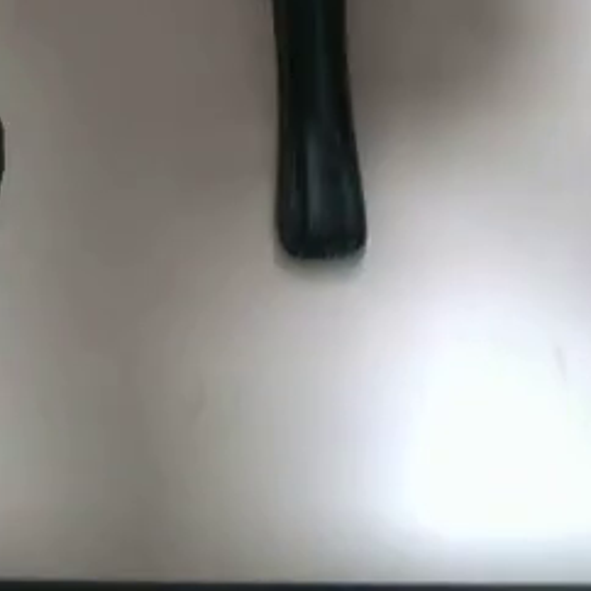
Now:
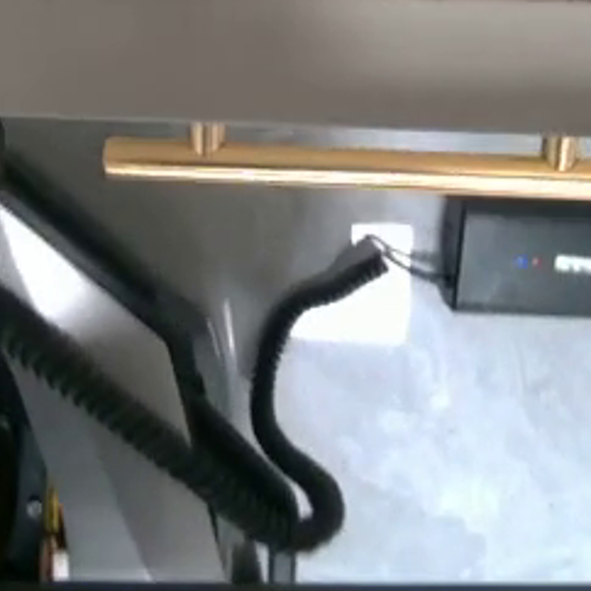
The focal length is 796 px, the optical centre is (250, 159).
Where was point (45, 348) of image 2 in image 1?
out of view
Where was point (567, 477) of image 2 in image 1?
out of view
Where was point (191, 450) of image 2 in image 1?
out of view
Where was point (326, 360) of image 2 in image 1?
out of view
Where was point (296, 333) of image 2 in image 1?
out of view
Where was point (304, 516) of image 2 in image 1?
out of view
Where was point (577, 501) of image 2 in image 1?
out of view
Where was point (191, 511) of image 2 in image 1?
out of view
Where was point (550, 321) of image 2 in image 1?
out of view
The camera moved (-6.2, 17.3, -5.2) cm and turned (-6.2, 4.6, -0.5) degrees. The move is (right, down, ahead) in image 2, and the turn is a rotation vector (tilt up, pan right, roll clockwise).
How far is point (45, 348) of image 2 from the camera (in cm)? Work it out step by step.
Match in image 1: out of view, so can't triangulate
Depth: about 43.0 cm
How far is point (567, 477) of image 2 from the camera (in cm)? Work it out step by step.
Match in image 1: out of view, so can't triangulate
Depth: about 79.5 cm
